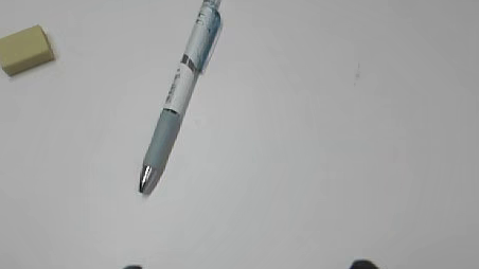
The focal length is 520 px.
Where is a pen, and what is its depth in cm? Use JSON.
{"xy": [176, 103], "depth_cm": 32.4}
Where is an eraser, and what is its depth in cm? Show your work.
Location: (22, 49)
Edges: (16, 32), (30, 69)
Size in pixels = √((30 − 16)² + (69 − 32)²) = 40 px
Physical size ≈ 2.5 cm
Distance = focal length × physical size / size in pixels = 520 × 2.5 / 40 = 32.5 cm
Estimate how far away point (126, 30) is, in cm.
34.7
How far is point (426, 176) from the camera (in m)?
0.322
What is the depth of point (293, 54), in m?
0.343
